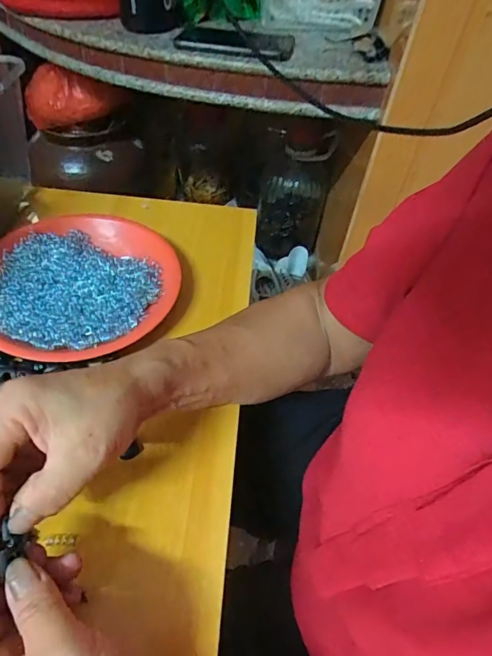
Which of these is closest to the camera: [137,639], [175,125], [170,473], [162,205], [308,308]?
[137,639]

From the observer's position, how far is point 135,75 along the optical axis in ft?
2.268

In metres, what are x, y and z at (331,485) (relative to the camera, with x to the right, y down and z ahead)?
(0.056, 0.108, 0.314)

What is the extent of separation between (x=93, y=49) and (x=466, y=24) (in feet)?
1.740

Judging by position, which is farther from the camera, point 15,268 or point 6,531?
point 15,268

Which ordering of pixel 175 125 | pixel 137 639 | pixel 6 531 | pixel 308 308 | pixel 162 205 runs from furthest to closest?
pixel 175 125 → pixel 162 205 → pixel 308 308 → pixel 137 639 → pixel 6 531

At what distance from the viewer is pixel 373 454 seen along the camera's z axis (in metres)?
0.273

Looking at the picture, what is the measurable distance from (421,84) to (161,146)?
0.727 meters

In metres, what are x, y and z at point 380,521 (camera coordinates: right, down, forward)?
(0.072, 0.106, 0.254)

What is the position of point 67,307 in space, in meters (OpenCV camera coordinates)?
(-0.159, -0.018, 0.383)

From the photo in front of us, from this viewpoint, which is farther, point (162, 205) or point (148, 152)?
point (148, 152)

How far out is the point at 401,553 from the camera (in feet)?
0.756

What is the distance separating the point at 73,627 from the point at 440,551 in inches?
6.63

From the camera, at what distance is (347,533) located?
27.9cm

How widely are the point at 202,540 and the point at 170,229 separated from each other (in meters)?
0.347

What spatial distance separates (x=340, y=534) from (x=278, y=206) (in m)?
0.928

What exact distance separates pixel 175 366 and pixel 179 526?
112 mm

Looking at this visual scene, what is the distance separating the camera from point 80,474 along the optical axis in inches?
8.57

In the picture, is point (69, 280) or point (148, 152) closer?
point (69, 280)

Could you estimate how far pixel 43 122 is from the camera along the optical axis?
3.173ft

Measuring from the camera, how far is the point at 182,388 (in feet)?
0.953

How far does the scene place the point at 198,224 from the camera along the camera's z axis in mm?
538

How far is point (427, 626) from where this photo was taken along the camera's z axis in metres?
0.203
